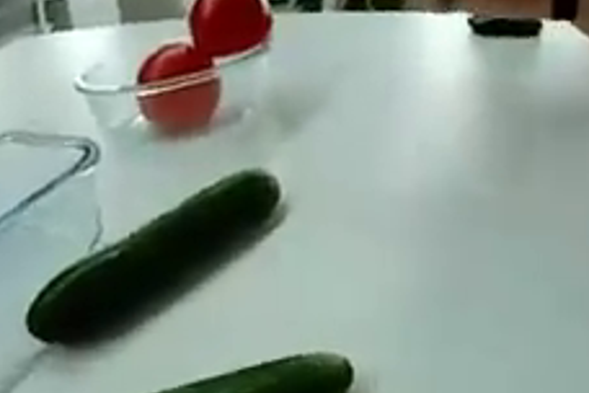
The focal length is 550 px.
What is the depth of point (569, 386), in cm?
18.3
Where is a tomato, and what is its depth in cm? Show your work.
Position in the image: (228, 16)
Edge pixels: (189, 27), (267, 7)
Span in pixels = sqrt((267 - 189)^2 + (27 - 7)^2) = 81 px
True span: about 6.3 cm
Depth = focal length * true span / span in pixels = 550 * 6.3 / 81 = 42.8 cm
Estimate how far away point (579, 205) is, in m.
0.284
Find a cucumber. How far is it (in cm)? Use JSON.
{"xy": [102, 293], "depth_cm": 24.3}
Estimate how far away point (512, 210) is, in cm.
29.1
